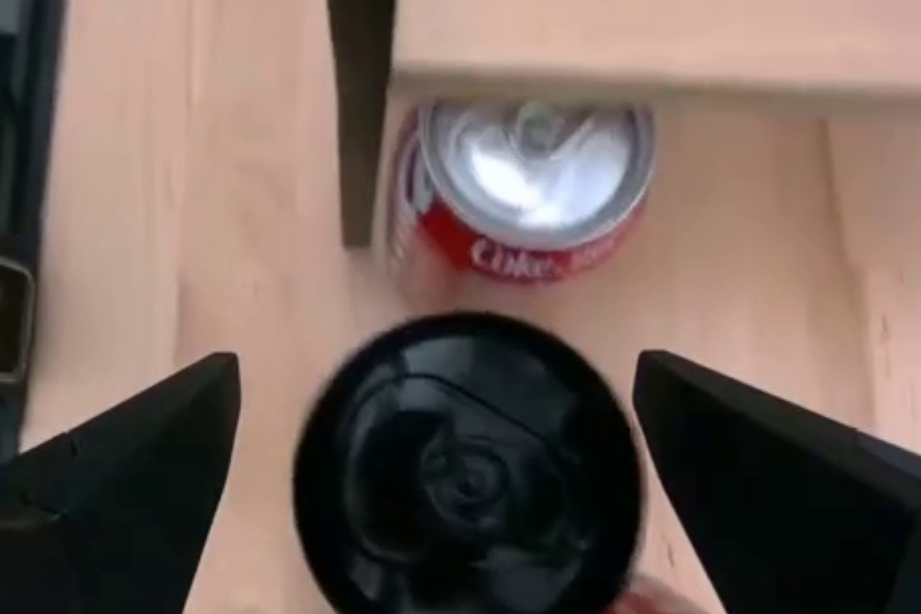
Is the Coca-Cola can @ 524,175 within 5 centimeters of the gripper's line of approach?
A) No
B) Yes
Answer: B) Yes
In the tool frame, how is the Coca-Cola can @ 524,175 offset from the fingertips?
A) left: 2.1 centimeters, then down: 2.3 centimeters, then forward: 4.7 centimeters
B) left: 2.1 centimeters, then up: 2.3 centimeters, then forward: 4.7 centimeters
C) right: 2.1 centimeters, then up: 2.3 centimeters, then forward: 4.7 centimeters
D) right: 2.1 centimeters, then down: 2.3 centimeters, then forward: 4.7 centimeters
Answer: C) right: 2.1 centimeters, then up: 2.3 centimeters, then forward: 4.7 centimeters
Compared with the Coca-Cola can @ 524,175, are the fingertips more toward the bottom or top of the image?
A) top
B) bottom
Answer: B) bottom
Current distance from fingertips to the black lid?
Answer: 1.8 centimeters
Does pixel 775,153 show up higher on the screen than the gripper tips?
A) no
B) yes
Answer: B) yes
